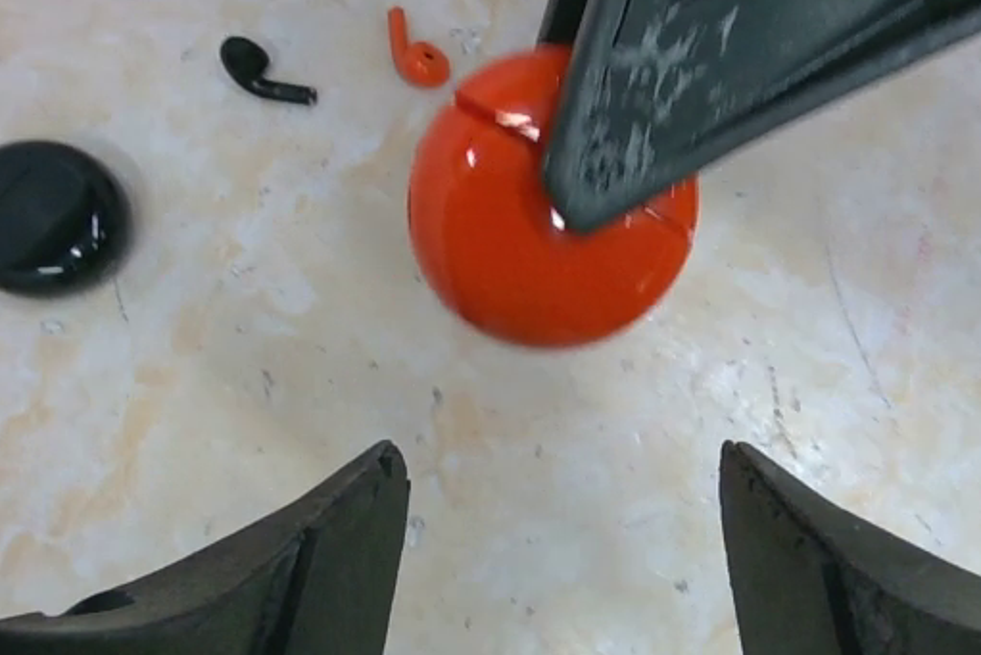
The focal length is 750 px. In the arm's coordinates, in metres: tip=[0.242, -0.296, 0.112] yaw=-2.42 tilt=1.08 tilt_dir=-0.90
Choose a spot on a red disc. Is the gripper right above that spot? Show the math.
Red disc: pixel (538, 285)
Going straight down, the gripper lands at: (537, 489)
Gap right in the image ≈ -0.007 m
Gap up in the image ≈ 0.025 m
Image right, in the arm's axes = (cos(yaw), sin(yaw)) = (cos(-2.42), sin(-2.42)) = (-0.751, -0.661)
Image up, in the arm's axes = (-sin(yaw), cos(yaw)) = (0.661, -0.751)
Move = gap right · image right + gap up · image up = -0.007 · (-0.751, -0.661) + 0.025 · (0.661, -0.751) = (0.022, -0.014) m
Target = tip + move = (0.242, -0.296) + (0.022, -0.014) = (0.264, -0.310) m
Length of the move = √(0.022² + (-0.014)²) = 0.026 m
Lined up (within 0.02 m)? 0.026 ≥ 0.02, so no
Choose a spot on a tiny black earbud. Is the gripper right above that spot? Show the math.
Tiny black earbud: pixel (244, 58)
Going straight down, the gripper lands at: (537, 489)
Gap right in the image ≈ -0.099 m
Gap up in the image ≈ 0.137 m
Image right, in the arm's axes = (cos(yaw), sin(yaw)) = (cos(-2.42), sin(-2.42)) = (-0.751, -0.661)
Image up, in the arm's axes = (-sin(yaw), cos(yaw)) = (0.661, -0.751)
Move = gap right · image right + gap up · image up = -0.099 · (-0.751, -0.661) + 0.137 · (0.661, -0.751) = (0.165, -0.037) m
Target = tip + move = (0.242, -0.296) + (0.165, -0.037) = (0.407, -0.333) m
Length of the move = √(0.165² + (-0.037)²) = 0.169 m
Lined up (within 0.02 m)? 0.169 ≥ 0.02, so no
